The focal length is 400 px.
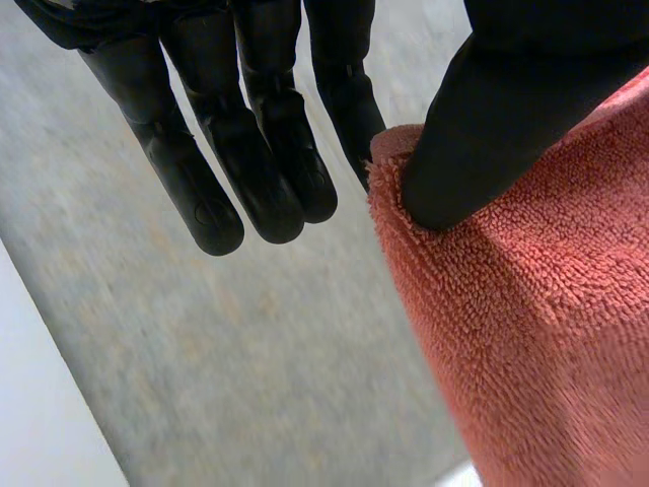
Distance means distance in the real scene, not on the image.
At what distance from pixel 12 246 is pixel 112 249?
0.509 feet

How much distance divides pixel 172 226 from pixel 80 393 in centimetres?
29.9

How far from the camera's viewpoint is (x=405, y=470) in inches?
25.93

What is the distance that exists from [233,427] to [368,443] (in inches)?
8.80

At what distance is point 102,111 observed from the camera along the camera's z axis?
68.8cm

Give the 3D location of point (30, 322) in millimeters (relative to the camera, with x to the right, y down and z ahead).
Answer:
(-461, 118, 617)

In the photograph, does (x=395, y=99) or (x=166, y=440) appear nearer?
(x=166, y=440)

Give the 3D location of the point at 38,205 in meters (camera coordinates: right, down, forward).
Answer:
(-0.477, -0.069, 0.655)

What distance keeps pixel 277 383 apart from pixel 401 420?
0.218m

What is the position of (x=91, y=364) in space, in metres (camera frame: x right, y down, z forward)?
(-0.374, 0.188, 0.631)

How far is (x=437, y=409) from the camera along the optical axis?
0.678m

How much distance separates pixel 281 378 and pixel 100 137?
51.5 cm

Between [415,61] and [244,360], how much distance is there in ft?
2.085

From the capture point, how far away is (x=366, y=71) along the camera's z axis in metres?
0.751

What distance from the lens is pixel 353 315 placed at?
686 mm

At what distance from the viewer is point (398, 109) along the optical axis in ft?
2.452

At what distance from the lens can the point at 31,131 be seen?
67.0 cm

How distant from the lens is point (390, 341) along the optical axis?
68.6cm

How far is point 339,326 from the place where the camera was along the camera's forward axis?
680 mm
